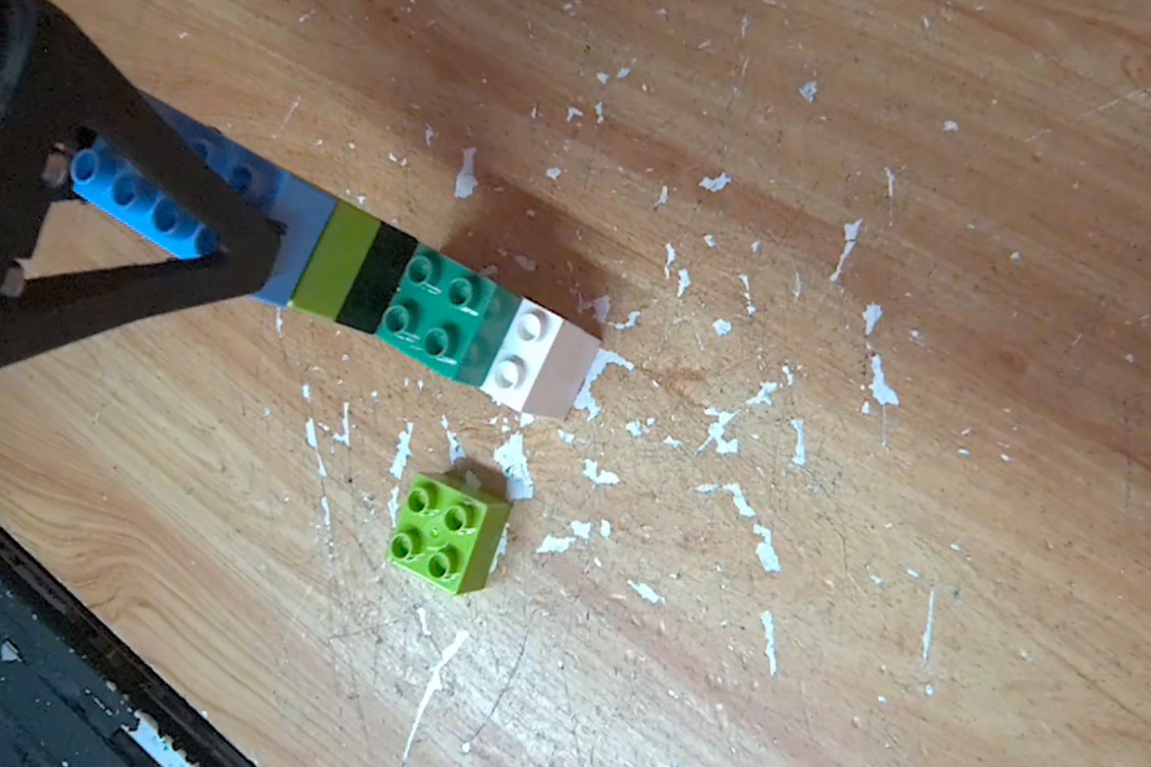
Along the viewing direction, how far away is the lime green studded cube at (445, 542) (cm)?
29.6
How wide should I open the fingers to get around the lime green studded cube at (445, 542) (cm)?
3.7
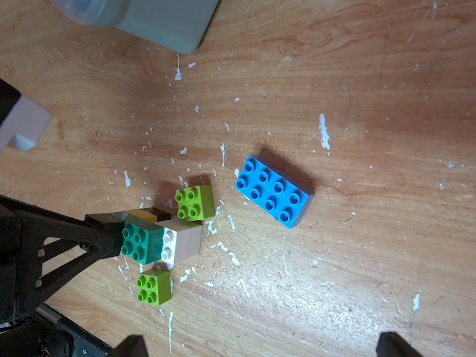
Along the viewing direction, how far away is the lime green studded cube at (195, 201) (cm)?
26.2
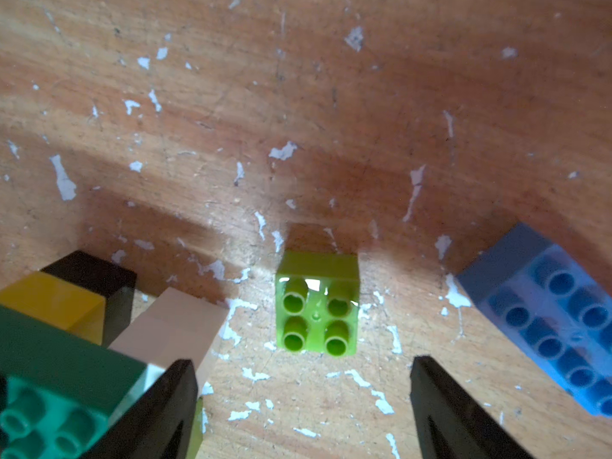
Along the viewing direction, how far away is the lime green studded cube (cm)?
10.6
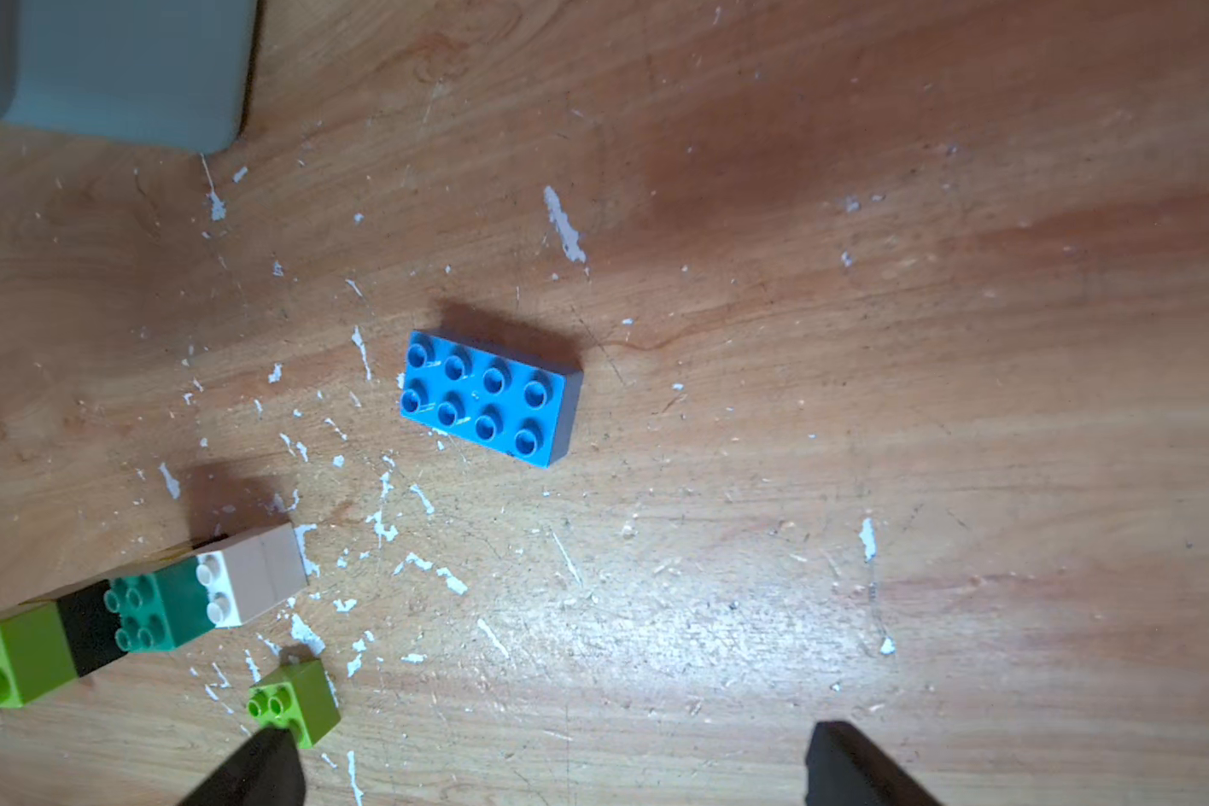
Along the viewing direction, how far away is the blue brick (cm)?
20.5
